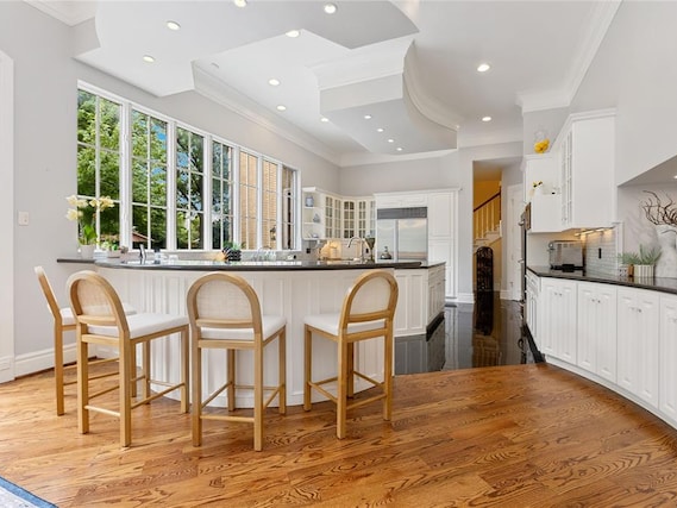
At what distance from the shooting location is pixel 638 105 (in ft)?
9.40

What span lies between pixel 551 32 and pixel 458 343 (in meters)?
3.59

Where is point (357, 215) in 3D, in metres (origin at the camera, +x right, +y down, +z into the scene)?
(0.48, -0.94, 9.00)

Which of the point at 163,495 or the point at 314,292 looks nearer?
the point at 163,495

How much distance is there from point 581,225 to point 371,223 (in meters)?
5.63

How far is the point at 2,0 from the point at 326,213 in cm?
569

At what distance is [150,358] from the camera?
280 cm

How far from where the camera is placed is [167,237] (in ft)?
15.6

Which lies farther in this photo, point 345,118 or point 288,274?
point 345,118

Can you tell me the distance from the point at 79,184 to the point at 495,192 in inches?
406

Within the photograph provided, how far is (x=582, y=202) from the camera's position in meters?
3.52

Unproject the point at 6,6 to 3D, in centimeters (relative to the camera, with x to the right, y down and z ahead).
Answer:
(-280, -210, 320)

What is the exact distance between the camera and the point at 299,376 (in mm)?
2620

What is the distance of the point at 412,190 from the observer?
8.21 metres

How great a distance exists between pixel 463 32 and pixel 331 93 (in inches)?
66.8

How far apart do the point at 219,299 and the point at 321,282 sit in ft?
2.53

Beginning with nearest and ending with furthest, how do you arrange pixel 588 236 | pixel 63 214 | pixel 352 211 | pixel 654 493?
pixel 654 493 → pixel 63 214 → pixel 588 236 → pixel 352 211

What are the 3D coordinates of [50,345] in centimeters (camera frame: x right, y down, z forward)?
(-269, 86, 353)

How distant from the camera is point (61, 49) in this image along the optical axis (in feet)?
11.8

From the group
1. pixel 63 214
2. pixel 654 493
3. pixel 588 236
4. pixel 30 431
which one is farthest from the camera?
pixel 588 236

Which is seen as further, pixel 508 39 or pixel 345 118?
pixel 345 118

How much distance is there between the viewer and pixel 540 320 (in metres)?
3.63

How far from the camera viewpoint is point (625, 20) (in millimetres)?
3091
